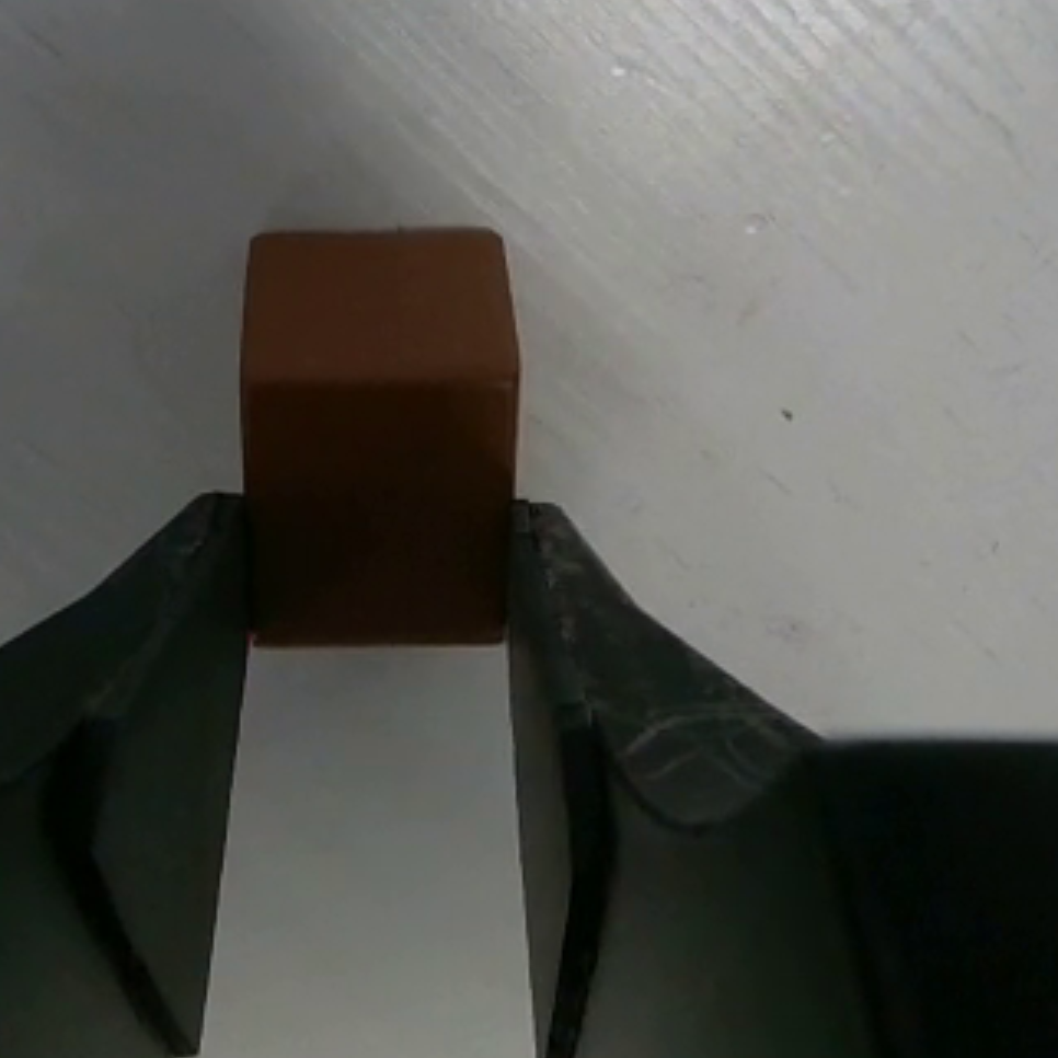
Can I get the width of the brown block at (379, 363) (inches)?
1.1 in
